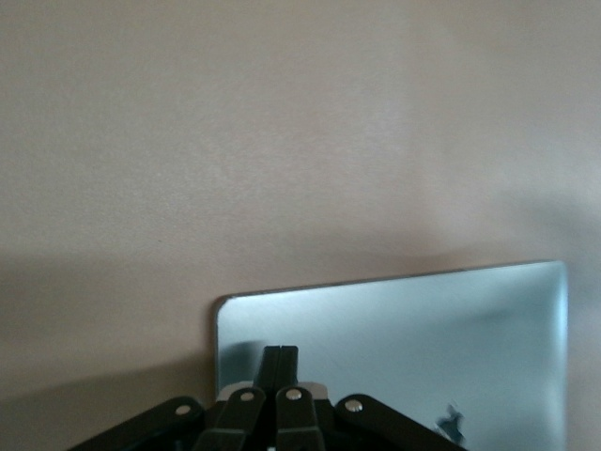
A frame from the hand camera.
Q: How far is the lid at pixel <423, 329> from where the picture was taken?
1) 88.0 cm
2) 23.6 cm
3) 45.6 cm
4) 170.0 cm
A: 2) 23.6 cm
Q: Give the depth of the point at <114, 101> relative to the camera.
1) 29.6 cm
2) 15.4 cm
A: 2) 15.4 cm
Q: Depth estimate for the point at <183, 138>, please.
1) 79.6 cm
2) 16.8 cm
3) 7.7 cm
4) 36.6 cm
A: 2) 16.8 cm
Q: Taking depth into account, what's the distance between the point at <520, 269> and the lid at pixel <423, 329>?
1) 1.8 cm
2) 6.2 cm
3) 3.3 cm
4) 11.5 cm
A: 4) 11.5 cm
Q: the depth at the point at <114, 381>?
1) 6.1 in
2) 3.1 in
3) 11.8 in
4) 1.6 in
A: 1) 6.1 in
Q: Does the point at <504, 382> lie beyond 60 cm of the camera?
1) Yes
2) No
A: 2) No
